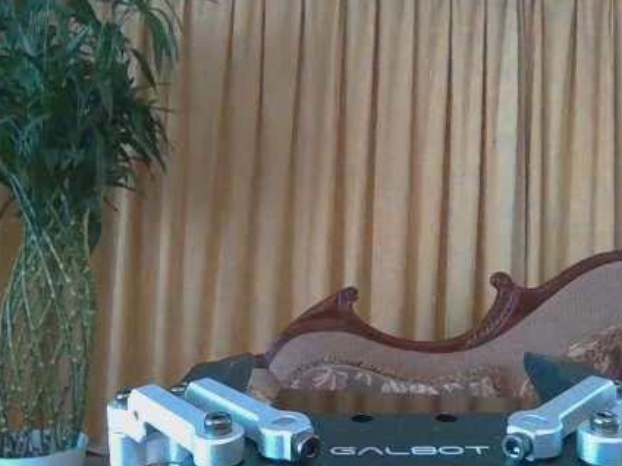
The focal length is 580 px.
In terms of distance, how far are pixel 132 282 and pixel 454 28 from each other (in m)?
1.88

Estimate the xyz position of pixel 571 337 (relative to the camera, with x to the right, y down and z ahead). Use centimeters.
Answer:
(91.2, 36.8, 195.0)

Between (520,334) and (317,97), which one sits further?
(317,97)

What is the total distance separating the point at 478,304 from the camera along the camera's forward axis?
254.4cm

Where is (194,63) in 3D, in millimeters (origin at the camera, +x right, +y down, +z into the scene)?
(-532, -781, 2709)

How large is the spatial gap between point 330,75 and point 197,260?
1.05 meters

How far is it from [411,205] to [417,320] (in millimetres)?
525

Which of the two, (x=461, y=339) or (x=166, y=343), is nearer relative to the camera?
(x=461, y=339)

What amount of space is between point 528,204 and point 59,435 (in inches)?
82.81

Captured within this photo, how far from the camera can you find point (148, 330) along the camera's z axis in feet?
8.78

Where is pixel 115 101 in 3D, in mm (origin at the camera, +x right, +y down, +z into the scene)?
(-653, -442, 1997)

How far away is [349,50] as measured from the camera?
8.752 ft

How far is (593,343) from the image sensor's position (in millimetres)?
1800

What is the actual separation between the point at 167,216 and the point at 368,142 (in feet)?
3.21

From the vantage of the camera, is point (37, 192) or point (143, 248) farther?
point (143, 248)

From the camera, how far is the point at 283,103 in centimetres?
268.2

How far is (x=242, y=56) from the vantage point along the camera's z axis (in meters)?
2.70

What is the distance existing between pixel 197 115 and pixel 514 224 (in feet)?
5.02

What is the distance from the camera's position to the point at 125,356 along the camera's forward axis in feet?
8.75

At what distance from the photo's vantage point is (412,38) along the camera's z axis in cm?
264.7

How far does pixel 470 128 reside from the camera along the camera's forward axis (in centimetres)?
258.9
